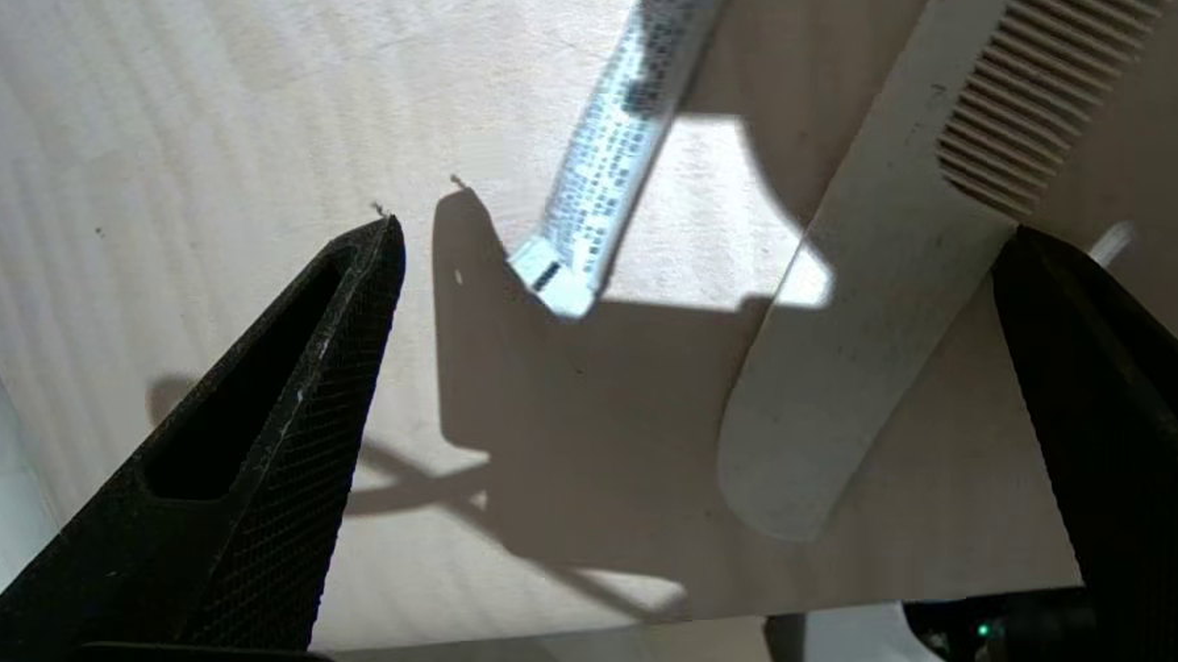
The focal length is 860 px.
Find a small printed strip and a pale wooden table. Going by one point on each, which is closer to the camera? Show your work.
Small printed strip: pixel (631, 116), depth ≈ 12.5 cm
Pale wooden table: pixel (117, 37), depth ≈ 15.0 cm
Depths: 12.5 < 15.0
Answer: small printed strip
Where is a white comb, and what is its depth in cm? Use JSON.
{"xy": [906, 195], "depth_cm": 12.0}
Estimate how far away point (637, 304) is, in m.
0.137
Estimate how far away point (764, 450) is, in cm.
13.9
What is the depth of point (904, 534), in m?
0.137
